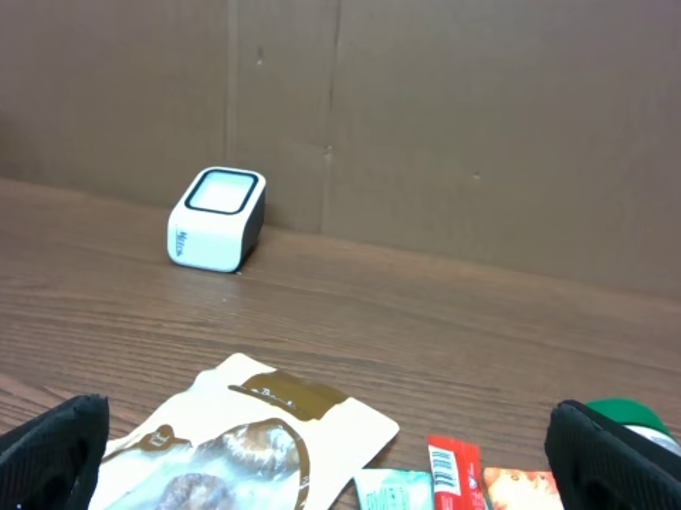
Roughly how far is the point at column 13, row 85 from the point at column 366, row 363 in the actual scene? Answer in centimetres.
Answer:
69.9
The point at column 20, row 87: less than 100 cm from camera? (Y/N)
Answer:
Y.
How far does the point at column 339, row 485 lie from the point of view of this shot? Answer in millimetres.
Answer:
277
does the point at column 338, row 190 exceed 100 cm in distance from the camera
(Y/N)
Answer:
N.
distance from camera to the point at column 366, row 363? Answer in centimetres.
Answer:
40.2
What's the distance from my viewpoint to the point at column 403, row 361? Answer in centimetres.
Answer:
40.9
